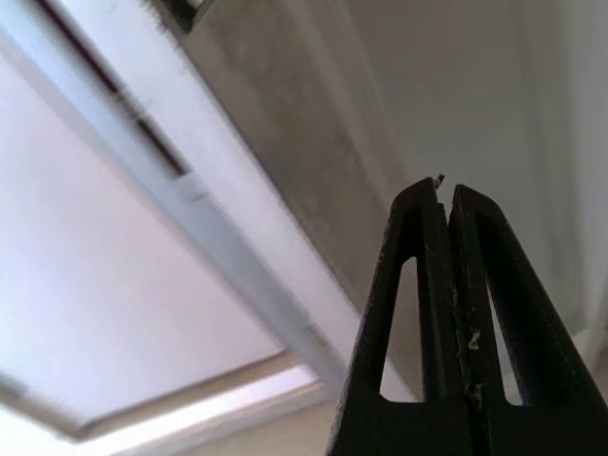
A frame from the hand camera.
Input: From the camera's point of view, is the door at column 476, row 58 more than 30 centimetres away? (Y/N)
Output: Y
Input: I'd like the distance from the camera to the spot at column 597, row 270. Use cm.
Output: 96.4 centimetres
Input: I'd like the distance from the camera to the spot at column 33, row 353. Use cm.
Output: 127.7 centimetres
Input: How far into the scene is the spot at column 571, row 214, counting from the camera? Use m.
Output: 0.863 metres
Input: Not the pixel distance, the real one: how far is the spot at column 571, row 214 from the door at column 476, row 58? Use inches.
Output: 12.3 inches
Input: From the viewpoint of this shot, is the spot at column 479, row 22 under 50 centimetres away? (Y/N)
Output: N
